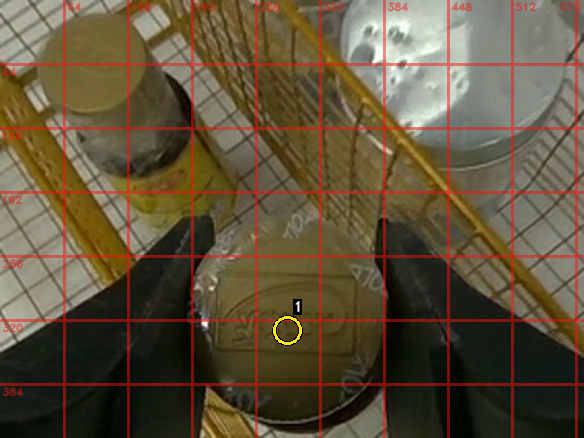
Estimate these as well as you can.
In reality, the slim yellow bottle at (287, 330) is 2.6 centimeters wide.
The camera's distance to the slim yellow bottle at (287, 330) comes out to 10.8 centimeters.
